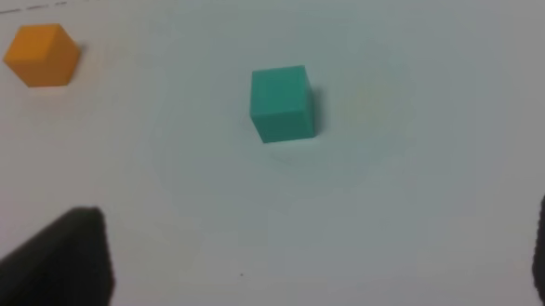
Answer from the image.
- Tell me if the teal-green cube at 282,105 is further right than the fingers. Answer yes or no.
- No
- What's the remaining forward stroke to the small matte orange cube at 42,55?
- 0.362 m
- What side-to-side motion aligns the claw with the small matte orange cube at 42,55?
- 0.221 m left
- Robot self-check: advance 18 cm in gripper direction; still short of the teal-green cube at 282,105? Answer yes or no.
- Yes
